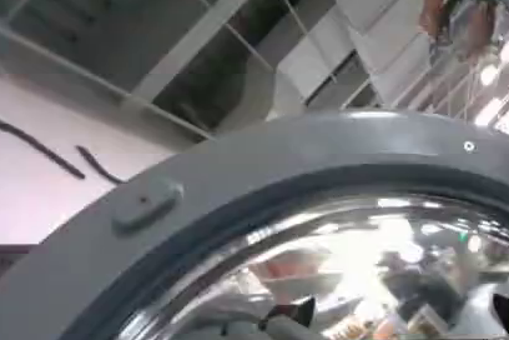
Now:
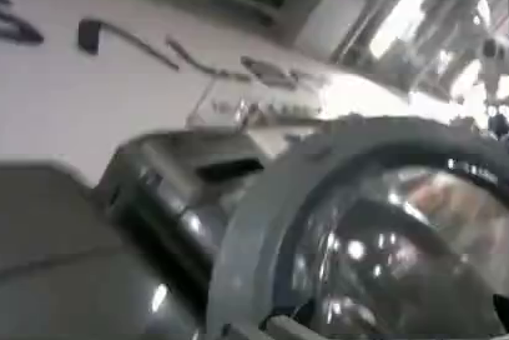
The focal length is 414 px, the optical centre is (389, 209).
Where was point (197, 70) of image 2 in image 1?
[105, 181]
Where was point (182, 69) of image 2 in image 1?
[88, 178]
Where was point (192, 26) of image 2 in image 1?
[113, 138]
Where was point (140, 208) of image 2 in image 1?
out of view
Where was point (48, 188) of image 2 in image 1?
out of view
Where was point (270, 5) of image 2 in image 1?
[203, 128]
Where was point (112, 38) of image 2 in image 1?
[7, 139]
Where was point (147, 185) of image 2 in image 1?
out of view
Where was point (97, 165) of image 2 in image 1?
out of view
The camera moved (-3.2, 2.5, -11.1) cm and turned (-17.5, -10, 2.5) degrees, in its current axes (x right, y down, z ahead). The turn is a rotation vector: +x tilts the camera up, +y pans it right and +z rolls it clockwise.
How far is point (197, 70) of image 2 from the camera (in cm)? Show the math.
In image 1: (105, 181)
Lens distortion: small
Without the rotation = (105, 181) rotated by (17.5, 10, -2.5) degrees = (184, 67)
Shift in x = 184 − 197 = -13 px
Pixels from centre = 184 − 389 = -205 px
Depth = (focal length × move right − pixels from centre × move ahead) / shift = (414 × (-3.2) − (-205) × (-11.1)) / (-13) = (-1324.8 − 2275.5) / (-13) = -3600.3 / (-13) = 276.9 cm
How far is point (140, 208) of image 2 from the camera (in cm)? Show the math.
In image 1: out of view, so can't triangulate
Depth ≈ 54.6 cm
